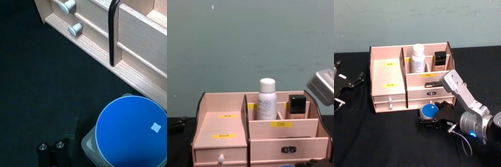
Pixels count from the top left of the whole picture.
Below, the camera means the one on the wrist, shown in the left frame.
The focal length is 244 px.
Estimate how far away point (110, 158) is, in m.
0.155
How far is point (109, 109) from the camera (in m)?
0.175
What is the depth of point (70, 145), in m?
0.137
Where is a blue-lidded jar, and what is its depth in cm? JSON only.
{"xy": [135, 132], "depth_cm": 16.5}
